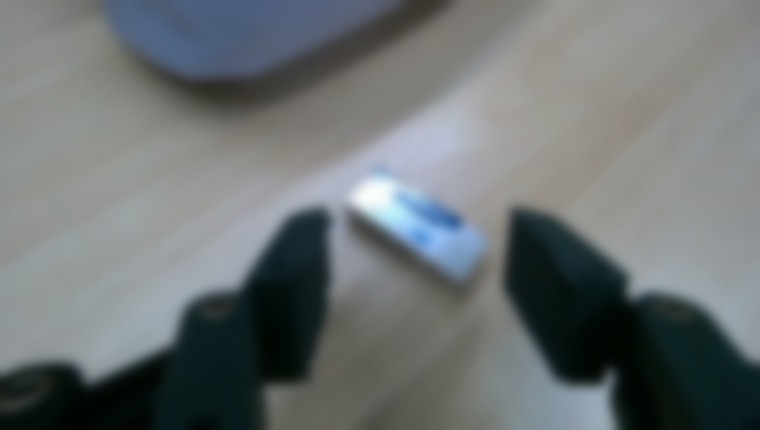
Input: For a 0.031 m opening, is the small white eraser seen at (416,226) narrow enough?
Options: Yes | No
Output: Yes
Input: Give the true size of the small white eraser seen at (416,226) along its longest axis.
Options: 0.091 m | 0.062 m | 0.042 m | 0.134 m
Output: 0.042 m
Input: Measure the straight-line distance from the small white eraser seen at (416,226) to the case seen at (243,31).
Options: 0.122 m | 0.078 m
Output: 0.078 m
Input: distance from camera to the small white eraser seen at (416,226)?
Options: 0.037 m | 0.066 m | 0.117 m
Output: 0.117 m
